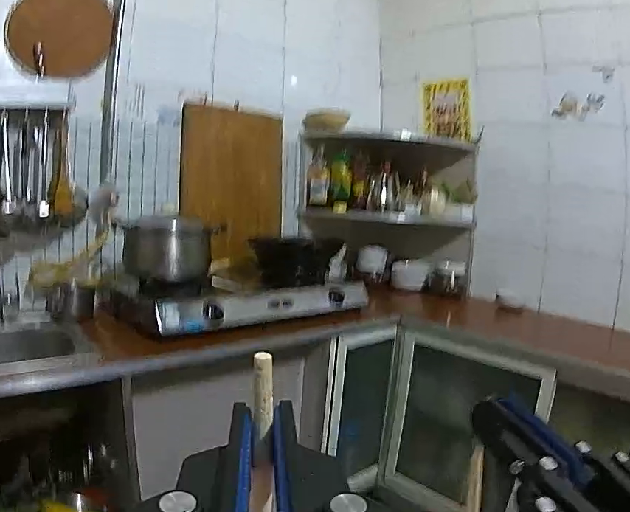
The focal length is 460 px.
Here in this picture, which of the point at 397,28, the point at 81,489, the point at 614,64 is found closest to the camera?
the point at 81,489

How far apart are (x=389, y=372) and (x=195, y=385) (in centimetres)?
69.9

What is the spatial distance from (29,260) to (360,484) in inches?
52.09

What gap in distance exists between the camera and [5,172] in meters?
1.034

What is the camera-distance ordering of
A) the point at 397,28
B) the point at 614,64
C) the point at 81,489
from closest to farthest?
the point at 81,489
the point at 614,64
the point at 397,28

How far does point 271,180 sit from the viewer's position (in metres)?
1.750

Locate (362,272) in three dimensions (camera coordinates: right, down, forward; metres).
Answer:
(0.206, 0.069, 1.961)

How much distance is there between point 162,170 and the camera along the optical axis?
1465 mm

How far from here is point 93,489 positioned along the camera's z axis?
1046 mm

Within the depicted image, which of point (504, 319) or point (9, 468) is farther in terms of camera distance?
point (504, 319)

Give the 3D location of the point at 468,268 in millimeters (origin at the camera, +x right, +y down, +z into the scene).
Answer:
(657, 41, 1867)

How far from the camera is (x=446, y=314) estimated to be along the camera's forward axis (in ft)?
4.857

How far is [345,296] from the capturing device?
1.368 metres

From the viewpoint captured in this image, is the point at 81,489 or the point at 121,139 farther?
the point at 121,139

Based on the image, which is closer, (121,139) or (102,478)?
(102,478)

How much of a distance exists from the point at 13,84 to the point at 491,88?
1772 millimetres

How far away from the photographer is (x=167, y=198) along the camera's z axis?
1486mm

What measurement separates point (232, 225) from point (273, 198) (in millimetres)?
216

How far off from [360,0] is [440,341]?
1.711 m

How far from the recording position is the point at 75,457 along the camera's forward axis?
1.095m

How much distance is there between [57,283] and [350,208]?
44.76 inches

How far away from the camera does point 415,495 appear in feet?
4.552

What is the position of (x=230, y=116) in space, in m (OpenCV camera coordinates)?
(-0.298, -0.518, 1.602)
